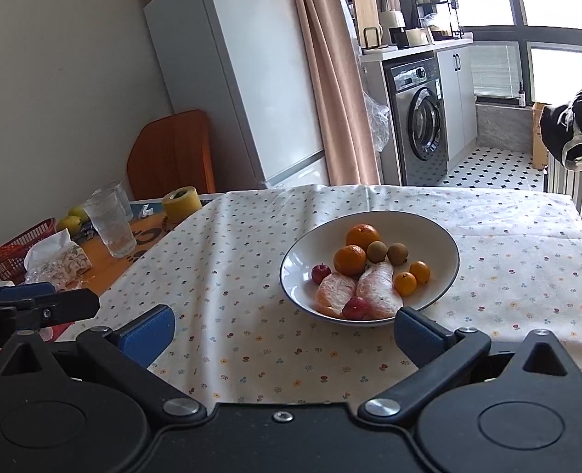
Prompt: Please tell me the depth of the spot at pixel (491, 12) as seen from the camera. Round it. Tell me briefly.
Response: Relative to the camera, the spot at pixel (491, 12) sits at a depth of 187 cm.

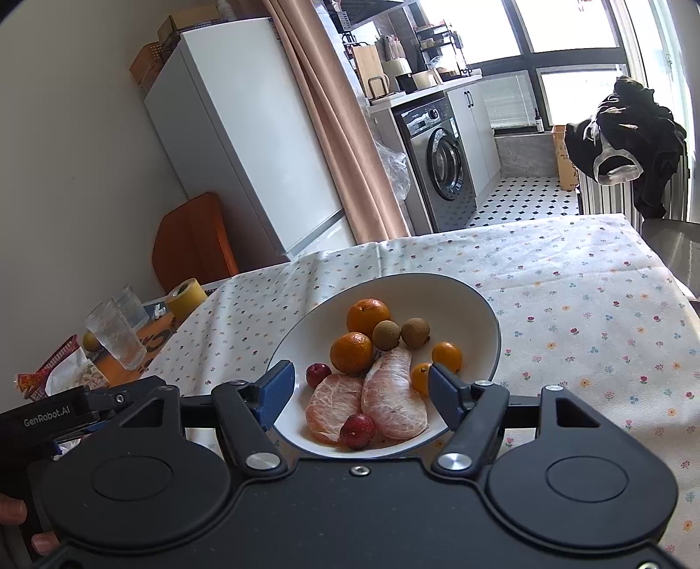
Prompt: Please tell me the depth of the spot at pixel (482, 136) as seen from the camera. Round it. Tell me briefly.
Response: Relative to the camera, the spot at pixel (482, 136) sits at a depth of 210 cm.

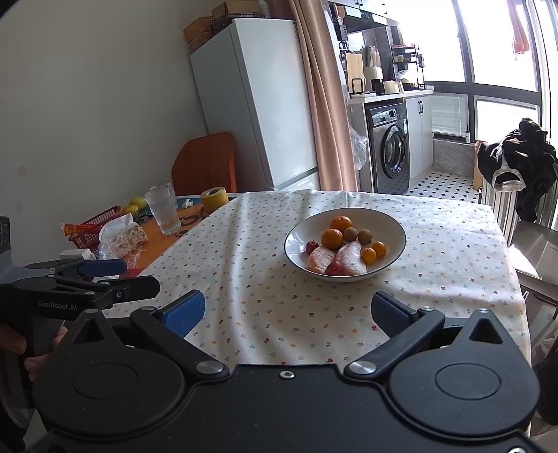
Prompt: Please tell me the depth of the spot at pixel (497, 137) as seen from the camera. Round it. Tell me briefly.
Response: Relative to the camera, the spot at pixel (497, 137) sits at a depth of 184 cm.

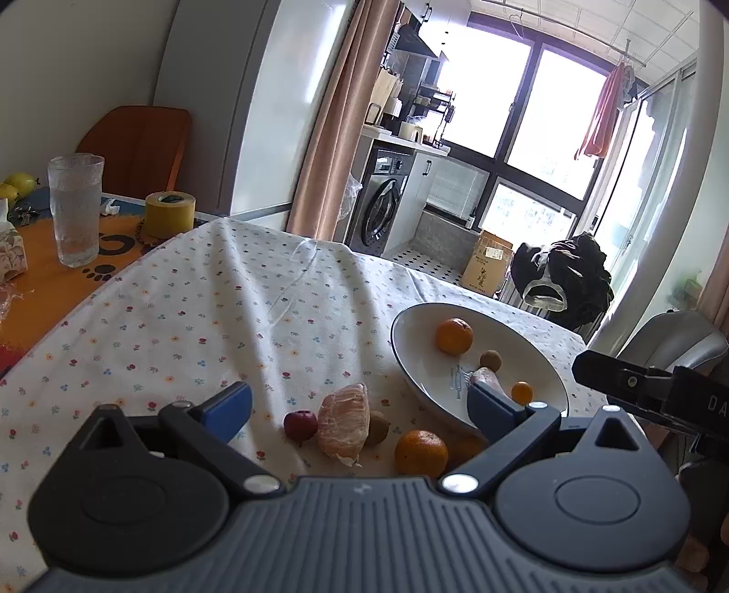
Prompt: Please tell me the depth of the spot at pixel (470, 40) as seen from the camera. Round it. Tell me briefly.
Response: Relative to the camera, the spot at pixel (470, 40) sits at a depth of 211 cm.

